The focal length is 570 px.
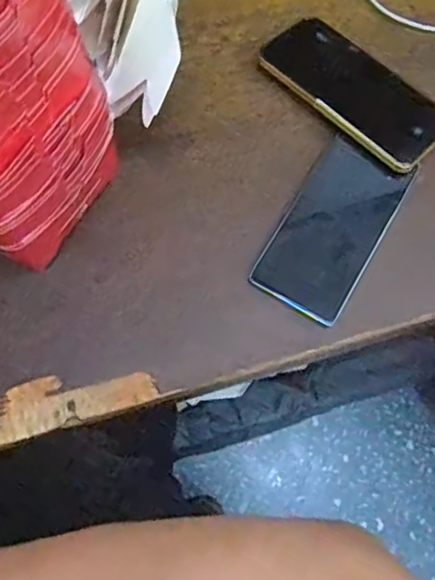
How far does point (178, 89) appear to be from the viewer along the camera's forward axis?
1.601 ft

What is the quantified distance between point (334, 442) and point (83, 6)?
1032mm

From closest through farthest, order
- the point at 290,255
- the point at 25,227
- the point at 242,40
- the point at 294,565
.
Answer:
1. the point at 294,565
2. the point at 25,227
3. the point at 290,255
4. the point at 242,40

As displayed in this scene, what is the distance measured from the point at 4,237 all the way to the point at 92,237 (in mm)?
102

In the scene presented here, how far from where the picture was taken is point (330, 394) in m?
1.054

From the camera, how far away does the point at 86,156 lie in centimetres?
37.9

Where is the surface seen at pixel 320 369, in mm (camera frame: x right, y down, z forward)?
(183, 141, 1026)

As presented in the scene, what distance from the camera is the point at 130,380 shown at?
0.426 metres

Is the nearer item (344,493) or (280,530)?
(280,530)

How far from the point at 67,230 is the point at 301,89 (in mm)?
228

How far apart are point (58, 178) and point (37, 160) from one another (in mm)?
29

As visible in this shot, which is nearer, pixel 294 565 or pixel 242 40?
pixel 294 565

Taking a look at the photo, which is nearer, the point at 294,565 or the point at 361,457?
the point at 294,565

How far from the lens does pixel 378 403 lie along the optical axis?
3.868 ft

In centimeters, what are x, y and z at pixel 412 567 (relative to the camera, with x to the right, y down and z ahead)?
(37.3, 52.6, 112.8)

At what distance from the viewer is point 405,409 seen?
118.7 cm

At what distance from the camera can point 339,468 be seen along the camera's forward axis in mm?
1175

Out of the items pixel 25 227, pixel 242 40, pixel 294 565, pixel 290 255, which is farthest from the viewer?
pixel 242 40

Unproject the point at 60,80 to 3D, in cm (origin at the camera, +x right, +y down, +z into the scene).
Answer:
(-8.9, -11.9, 31.7)

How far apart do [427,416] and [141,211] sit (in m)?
0.928

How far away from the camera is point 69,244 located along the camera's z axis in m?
0.464

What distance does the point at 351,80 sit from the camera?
48.6 centimetres

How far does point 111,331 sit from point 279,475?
82.1cm
